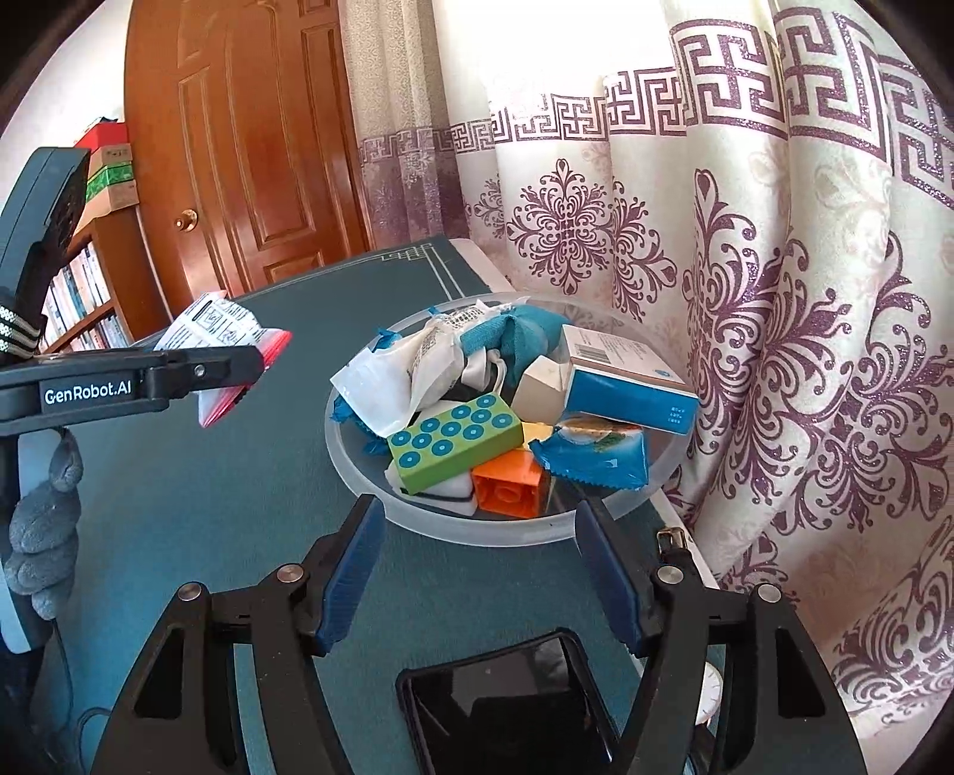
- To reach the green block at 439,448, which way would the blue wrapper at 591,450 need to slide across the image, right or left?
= left
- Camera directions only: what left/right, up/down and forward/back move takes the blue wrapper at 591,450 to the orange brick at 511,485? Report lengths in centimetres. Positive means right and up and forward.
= -3.3, -1.8, 1.5
